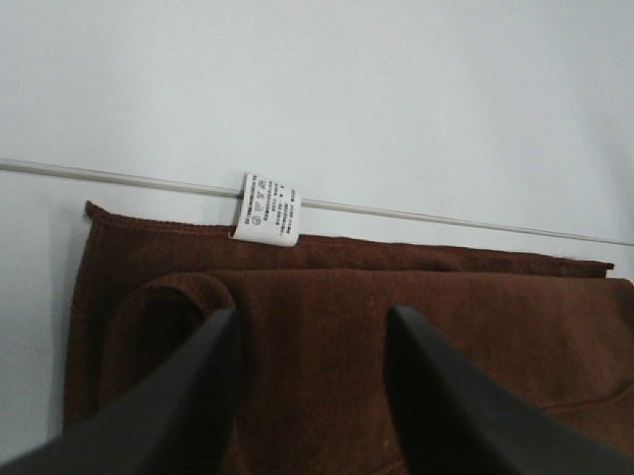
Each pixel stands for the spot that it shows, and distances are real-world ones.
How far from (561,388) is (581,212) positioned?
15.3 centimetres

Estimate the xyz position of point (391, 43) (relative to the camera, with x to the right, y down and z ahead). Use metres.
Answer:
(0.048, -0.126, 0.322)

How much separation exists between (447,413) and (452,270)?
0.206 meters

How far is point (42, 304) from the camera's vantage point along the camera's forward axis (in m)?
0.163

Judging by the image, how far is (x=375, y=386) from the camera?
0.694ft

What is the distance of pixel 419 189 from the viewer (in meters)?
0.288

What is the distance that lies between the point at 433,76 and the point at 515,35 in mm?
146

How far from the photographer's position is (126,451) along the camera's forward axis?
66 millimetres

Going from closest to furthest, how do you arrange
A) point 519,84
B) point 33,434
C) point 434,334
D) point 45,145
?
1. point 434,334
2. point 33,434
3. point 45,145
4. point 519,84

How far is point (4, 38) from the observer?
0.604ft

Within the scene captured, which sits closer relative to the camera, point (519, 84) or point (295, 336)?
point (295, 336)

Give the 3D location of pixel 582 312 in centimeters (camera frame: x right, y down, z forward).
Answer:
(16.9, 4.8, 32.8)

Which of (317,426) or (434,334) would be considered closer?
(434,334)

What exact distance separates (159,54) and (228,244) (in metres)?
0.092

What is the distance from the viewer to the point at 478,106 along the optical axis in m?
0.355

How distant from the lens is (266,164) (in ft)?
0.764

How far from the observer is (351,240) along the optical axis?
0.246m

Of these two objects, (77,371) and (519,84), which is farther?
(519,84)

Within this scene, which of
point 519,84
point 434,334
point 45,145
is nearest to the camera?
point 434,334

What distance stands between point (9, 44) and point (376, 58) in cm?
19.9

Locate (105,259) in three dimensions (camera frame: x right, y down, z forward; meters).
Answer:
(-0.075, 0.008, 0.178)

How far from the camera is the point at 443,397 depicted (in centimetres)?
8.2

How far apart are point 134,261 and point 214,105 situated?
0.085 metres
